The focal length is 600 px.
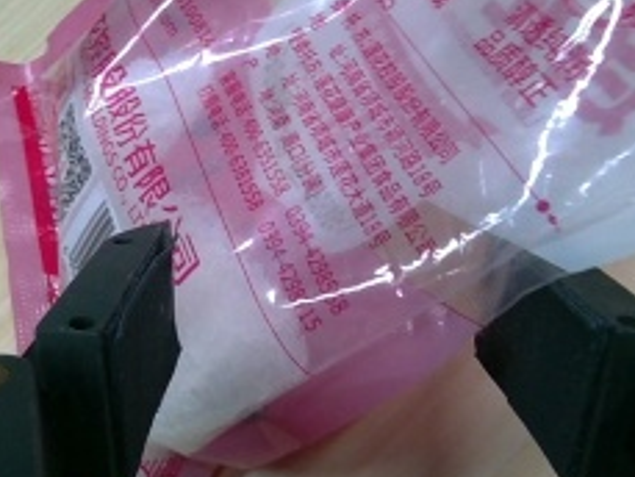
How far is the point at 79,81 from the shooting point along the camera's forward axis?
0.130 metres

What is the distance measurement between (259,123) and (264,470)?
7.5 centimetres

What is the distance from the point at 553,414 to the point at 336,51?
0.063 m

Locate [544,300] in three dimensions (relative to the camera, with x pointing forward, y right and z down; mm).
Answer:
(81, 30, 8)

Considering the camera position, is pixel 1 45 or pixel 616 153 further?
pixel 1 45

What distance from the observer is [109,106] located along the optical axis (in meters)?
0.117

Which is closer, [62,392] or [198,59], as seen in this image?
[62,392]

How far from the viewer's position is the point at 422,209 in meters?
0.082

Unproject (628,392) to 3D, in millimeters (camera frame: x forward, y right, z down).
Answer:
(73, 37, 19)

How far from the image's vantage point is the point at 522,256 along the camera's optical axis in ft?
0.259

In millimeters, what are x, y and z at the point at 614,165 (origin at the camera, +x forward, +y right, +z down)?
(77, 37, -9)

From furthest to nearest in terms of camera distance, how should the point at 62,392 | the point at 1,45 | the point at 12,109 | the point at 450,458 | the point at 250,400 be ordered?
the point at 1,45 > the point at 12,109 > the point at 450,458 > the point at 250,400 > the point at 62,392

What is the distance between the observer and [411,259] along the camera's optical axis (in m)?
0.081

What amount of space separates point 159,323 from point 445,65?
2.18 inches

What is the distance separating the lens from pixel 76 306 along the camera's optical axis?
0.241 feet

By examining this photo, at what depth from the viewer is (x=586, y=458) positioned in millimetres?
76

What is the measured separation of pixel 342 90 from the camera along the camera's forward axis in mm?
95

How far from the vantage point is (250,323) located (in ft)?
0.293

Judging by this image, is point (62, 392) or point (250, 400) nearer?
point (62, 392)

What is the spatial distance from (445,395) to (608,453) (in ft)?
0.171

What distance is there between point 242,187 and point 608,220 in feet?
0.172

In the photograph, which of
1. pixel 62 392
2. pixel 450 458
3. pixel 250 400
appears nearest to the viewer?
pixel 62 392

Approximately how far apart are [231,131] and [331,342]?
0.040m
